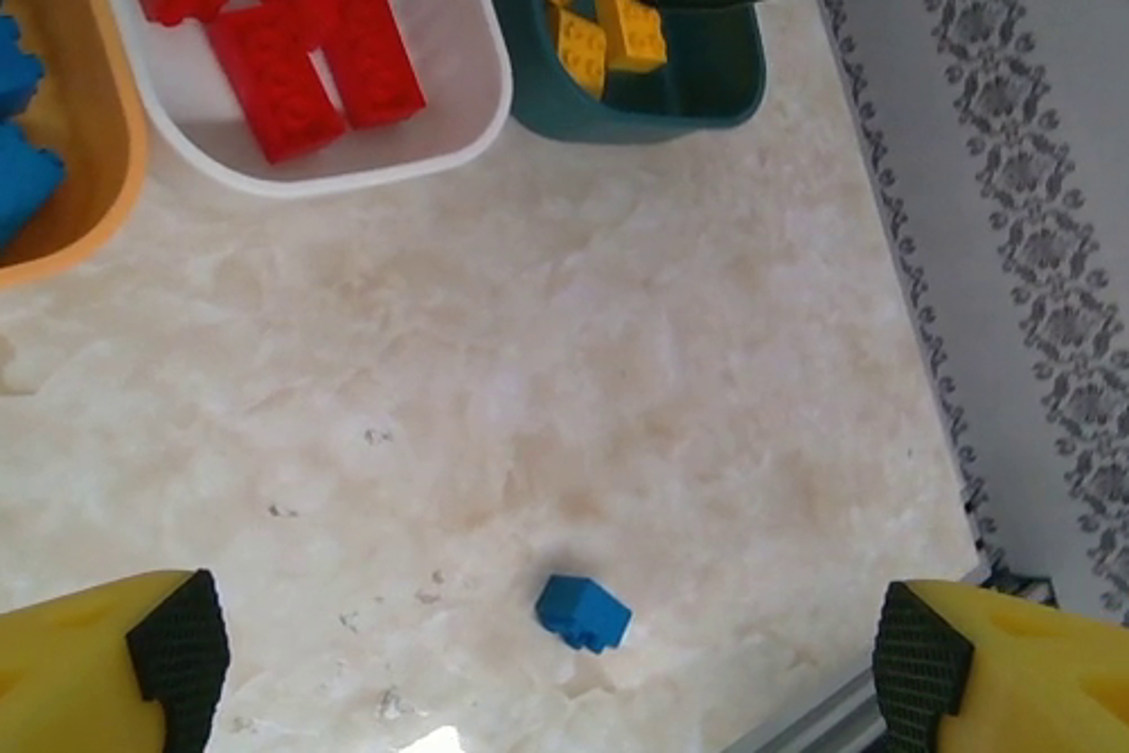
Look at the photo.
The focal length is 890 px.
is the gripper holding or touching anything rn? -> No, the jaws are open and nothing is between them in contact.
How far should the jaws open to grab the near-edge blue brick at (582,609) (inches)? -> 1.7in
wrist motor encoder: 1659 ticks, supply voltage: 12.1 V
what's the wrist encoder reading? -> The wrist motor encoder reads 1659 ticks.
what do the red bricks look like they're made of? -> They look like molded plastic.
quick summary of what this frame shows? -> An open yellow gripper with black pads is over a marbled cream surface with a loose blue toy brick, and orange, white and dark green containers at the top hold blue, red and yellow bricks.
